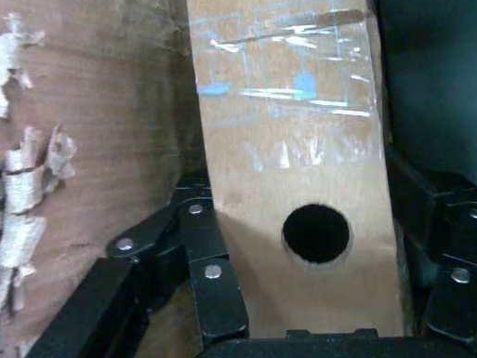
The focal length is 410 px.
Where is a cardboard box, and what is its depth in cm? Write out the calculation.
Location: (293, 152)
Endpoints: (204, 141), (381, 122)
Apparent size = √((381 − 204)² + (141 − 122)²) = 178 px
True size ≈ 5.5 cm
Depth = focal length × true size / apparent size = 410 × 5.5 / 178 = 12.7 cm
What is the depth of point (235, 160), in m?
0.128
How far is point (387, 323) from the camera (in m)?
0.122
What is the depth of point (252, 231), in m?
0.127
